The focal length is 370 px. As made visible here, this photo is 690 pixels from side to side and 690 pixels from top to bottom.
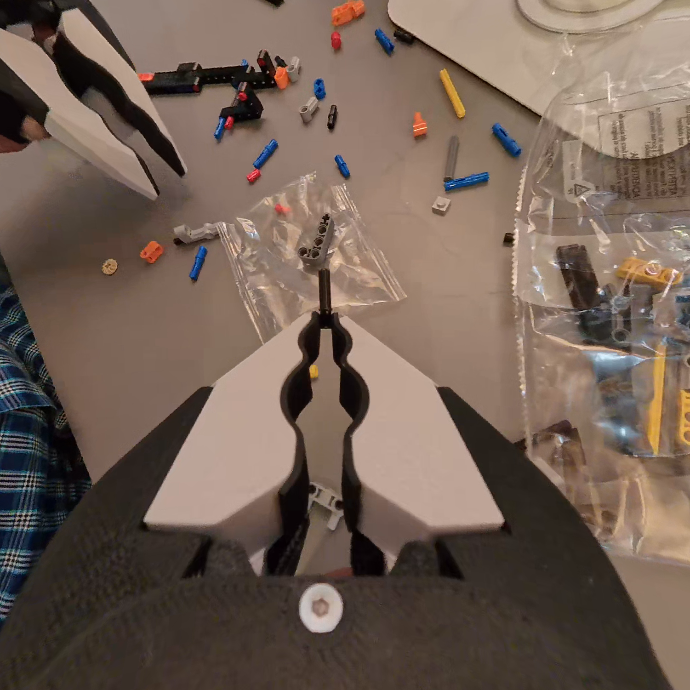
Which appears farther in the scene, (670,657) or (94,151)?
(94,151)

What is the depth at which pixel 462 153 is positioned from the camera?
23.2 centimetres

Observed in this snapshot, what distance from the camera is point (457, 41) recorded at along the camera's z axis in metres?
0.253

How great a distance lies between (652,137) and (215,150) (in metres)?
0.276

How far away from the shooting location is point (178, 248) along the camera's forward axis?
0.267m

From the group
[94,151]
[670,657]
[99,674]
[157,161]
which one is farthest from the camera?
[157,161]

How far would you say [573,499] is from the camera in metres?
0.164

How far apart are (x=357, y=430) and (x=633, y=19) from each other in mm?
292

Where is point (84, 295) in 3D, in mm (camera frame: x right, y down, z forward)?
(-202, -38, 277)

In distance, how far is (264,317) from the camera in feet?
0.761

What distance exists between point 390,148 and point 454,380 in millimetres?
158

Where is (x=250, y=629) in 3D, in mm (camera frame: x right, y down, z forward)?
(-12, 36, 46)

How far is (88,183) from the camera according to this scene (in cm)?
31.4

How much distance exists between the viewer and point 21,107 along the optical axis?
0.200 metres

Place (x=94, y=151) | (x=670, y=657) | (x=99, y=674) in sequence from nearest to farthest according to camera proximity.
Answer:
(x=99, y=674)
(x=670, y=657)
(x=94, y=151)

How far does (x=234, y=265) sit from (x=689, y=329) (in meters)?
0.244

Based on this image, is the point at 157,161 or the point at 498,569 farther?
the point at 157,161

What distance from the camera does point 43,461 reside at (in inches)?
8.90

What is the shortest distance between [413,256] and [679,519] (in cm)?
16.8

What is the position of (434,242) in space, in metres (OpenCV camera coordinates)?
(0.052, -0.059, 0.220)

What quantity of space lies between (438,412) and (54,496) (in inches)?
10.88

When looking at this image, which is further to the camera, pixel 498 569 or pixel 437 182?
pixel 437 182

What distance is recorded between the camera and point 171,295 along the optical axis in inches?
10.10
